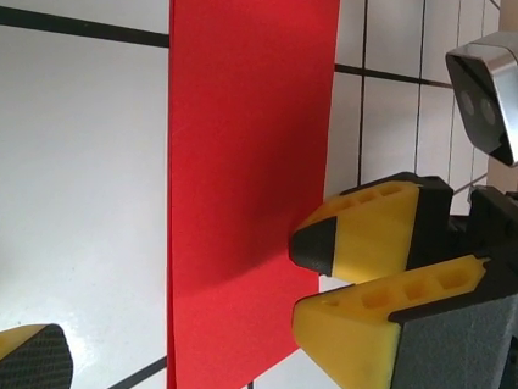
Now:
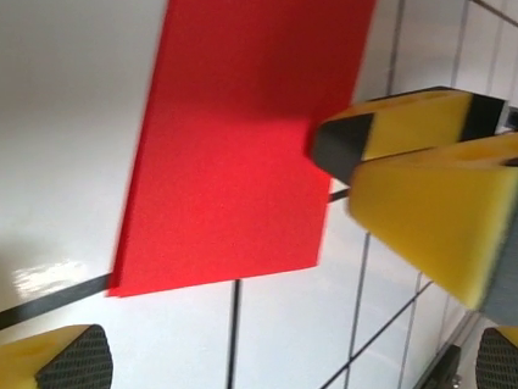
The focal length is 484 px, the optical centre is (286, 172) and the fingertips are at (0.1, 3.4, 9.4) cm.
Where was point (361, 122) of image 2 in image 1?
[327, 226]
